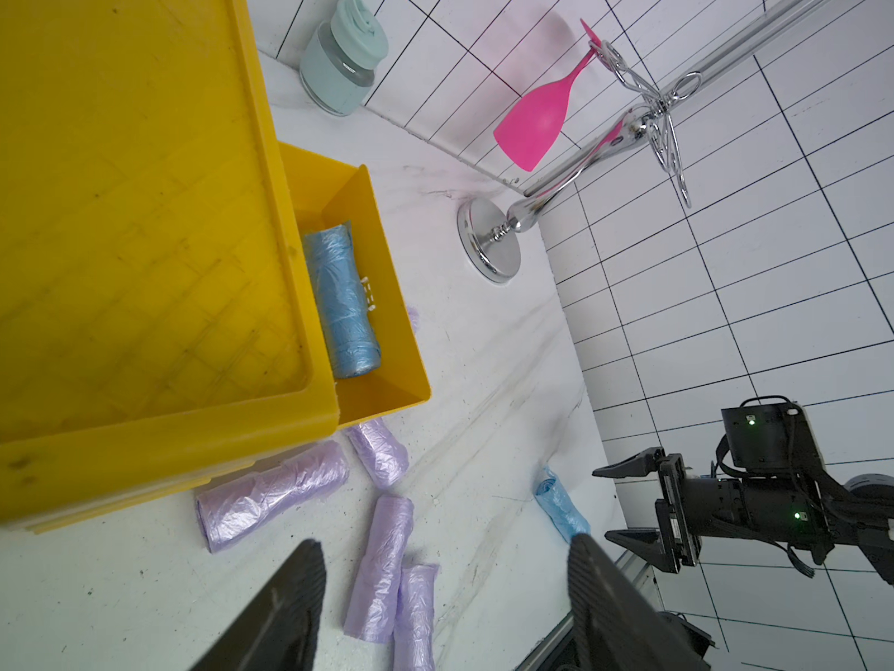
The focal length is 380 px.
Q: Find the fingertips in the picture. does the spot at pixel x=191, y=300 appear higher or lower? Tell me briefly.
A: In the picture, the spot at pixel x=191, y=300 appears higher than the fingertips.
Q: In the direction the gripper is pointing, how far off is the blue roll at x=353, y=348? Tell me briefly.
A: 18.3 cm.
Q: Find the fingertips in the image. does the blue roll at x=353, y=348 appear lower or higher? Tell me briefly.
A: In the image, the blue roll at x=353, y=348 appears higher than the fingertips.
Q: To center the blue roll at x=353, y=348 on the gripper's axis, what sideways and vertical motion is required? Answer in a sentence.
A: It's 6.2 cm left and 4.5 cm down in the gripper's frame.
